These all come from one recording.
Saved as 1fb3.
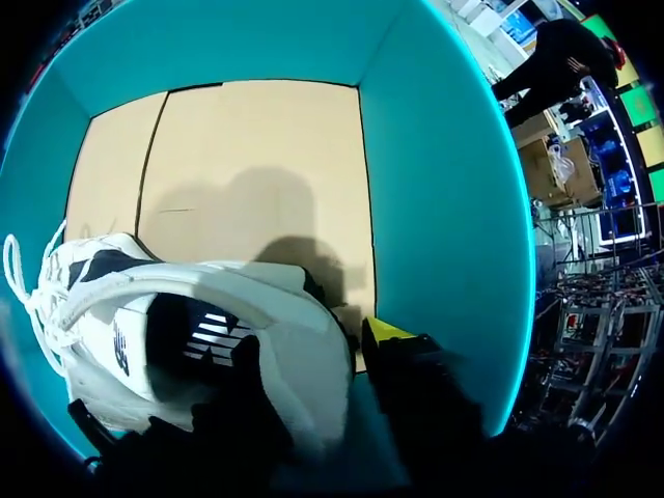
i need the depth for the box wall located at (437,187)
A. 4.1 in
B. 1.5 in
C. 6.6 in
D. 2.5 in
A
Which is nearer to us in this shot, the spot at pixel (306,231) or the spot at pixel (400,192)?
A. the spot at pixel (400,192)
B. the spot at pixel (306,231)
A
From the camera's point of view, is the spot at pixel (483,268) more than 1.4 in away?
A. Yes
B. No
A
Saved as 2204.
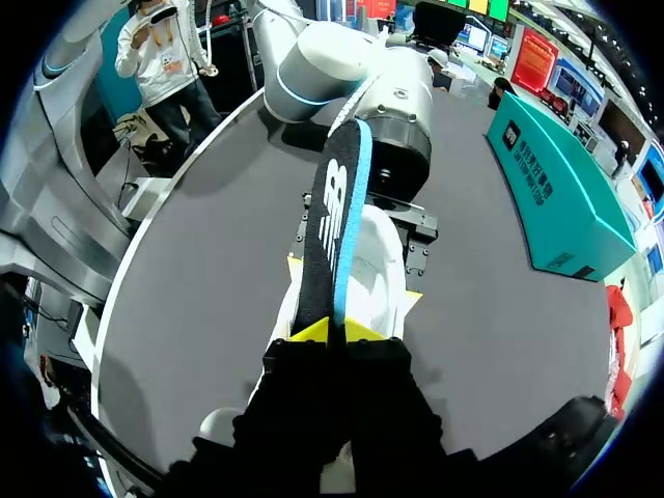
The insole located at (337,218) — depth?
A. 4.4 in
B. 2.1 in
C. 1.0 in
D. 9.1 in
A
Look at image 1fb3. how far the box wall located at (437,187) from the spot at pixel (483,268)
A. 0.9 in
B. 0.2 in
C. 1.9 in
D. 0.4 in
C
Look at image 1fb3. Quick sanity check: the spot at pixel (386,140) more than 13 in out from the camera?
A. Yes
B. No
B
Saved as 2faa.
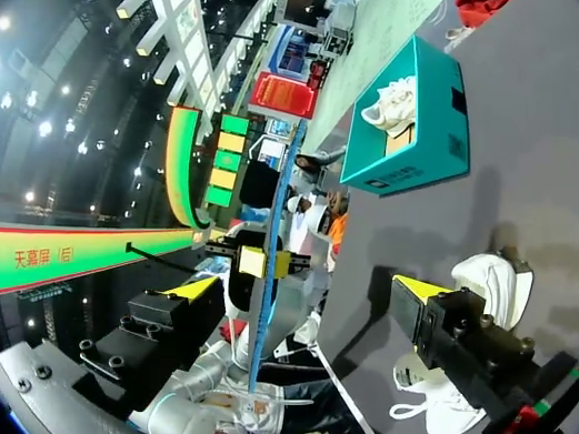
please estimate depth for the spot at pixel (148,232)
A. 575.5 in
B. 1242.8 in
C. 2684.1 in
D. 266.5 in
D
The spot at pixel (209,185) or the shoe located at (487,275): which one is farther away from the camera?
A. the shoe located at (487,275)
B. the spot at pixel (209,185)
B
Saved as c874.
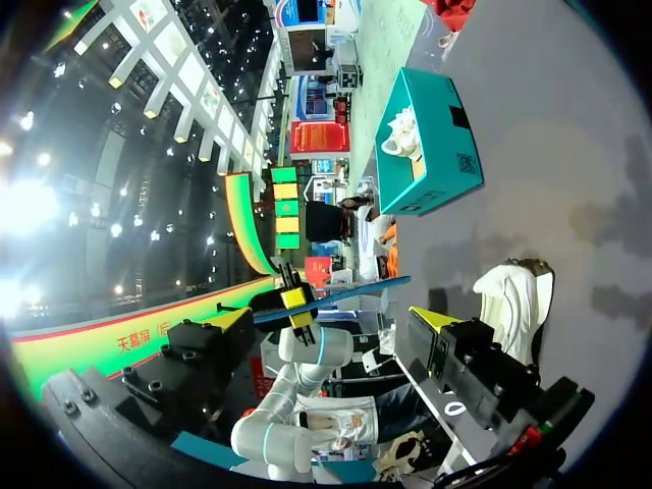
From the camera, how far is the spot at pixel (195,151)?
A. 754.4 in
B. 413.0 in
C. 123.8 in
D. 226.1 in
D
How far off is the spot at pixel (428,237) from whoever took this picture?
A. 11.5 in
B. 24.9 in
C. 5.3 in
B
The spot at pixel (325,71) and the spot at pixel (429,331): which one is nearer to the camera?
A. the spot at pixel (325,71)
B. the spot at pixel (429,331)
B
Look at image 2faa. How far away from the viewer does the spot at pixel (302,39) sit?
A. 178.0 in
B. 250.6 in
B
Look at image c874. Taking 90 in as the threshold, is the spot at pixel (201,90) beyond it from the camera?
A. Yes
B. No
A
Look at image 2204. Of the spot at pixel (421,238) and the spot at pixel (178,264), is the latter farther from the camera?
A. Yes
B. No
A
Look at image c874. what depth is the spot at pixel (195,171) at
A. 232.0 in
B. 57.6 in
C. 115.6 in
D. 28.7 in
A
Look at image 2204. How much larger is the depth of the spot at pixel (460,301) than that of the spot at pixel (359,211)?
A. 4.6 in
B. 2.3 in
A
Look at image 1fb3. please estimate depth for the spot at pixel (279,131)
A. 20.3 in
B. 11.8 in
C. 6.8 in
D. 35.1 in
C
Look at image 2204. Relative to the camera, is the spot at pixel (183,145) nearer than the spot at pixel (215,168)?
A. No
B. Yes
A
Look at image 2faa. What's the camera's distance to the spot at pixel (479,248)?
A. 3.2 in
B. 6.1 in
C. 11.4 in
C
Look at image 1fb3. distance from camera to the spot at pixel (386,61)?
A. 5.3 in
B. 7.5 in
A
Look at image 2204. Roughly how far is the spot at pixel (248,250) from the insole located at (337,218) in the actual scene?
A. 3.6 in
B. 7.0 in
B
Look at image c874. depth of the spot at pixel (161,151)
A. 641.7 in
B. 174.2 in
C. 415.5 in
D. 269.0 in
B
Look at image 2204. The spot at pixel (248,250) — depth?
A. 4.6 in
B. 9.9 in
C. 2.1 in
B
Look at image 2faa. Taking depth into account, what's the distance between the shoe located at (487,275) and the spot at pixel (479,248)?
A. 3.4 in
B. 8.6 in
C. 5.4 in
C
